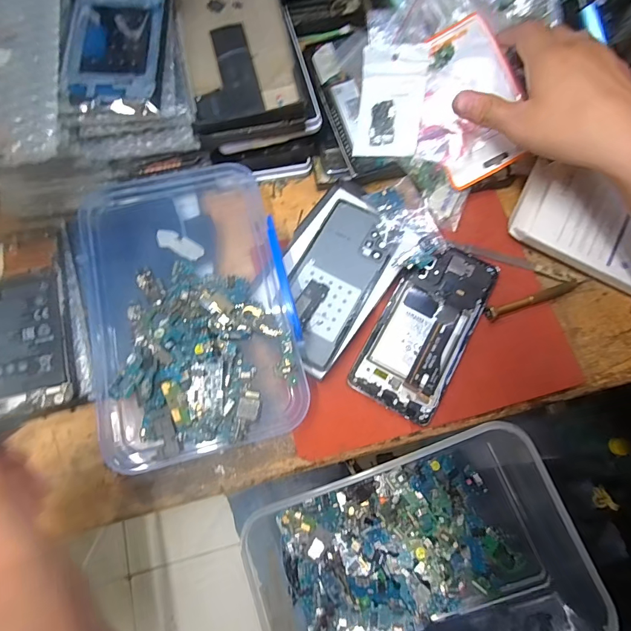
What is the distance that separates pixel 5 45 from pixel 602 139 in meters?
0.428

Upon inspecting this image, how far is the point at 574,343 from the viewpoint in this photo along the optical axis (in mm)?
346

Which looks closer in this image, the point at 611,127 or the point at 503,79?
the point at 611,127

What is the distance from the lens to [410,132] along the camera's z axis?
1.160ft

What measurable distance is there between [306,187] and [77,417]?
30.6 centimetres

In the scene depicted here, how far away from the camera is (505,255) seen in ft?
1.201

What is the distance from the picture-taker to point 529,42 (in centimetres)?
29.6

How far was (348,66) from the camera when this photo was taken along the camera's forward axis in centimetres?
38.6

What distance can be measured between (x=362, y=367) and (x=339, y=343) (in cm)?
3.0

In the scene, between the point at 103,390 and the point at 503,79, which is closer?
the point at 103,390

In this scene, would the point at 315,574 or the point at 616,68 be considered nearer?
the point at 616,68

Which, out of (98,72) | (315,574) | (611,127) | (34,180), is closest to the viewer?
(611,127)

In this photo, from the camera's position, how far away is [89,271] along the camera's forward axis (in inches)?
13.17

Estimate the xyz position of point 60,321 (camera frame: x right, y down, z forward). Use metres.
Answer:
(-0.219, 0.005, 0.328)

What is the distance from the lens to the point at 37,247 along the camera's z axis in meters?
0.340

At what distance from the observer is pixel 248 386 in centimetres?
31.3

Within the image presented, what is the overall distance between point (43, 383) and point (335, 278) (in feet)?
0.860

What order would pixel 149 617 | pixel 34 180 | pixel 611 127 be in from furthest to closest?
pixel 149 617
pixel 34 180
pixel 611 127

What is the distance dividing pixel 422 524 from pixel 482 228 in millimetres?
287

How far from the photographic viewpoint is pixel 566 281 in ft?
1.173

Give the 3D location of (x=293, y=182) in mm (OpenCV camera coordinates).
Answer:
(-23, -139, 397)

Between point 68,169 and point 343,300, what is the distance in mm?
264

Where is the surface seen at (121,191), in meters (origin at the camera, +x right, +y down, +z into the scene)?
(-0.183, -0.117, 0.360)
